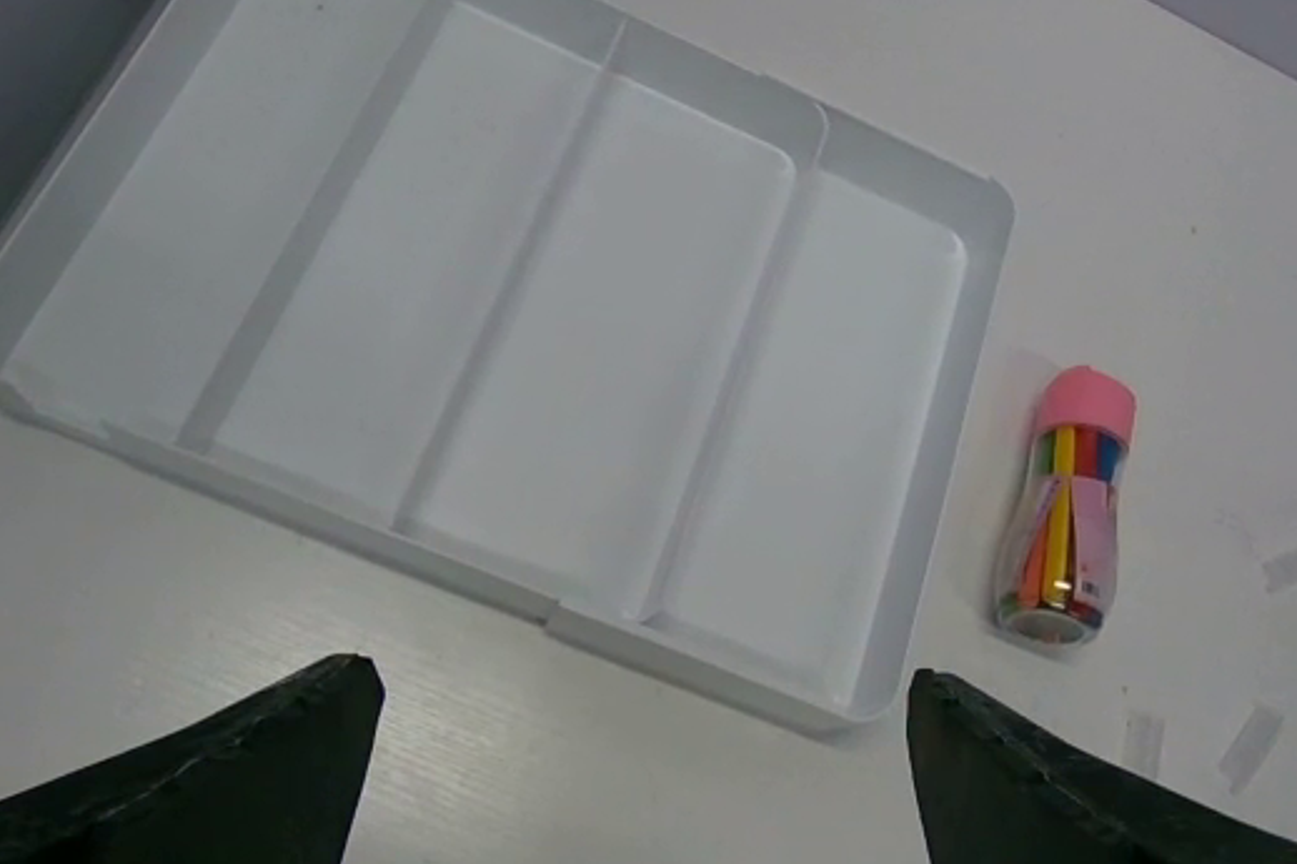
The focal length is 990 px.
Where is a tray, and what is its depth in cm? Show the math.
Location: (494, 289)
Endpoints: (93, 118), (948, 470)
Size in pixels = sqrt((948 - 93)^2 + (470 - 118)^2) = 925 px
True size: about 37.1 cm
Distance from the camera = focal length * true size / size in pixels = 990 * 37.1 / 925 = 39.7 cm
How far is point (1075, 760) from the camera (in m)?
0.104
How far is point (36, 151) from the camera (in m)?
0.398
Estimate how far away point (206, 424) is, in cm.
37.4
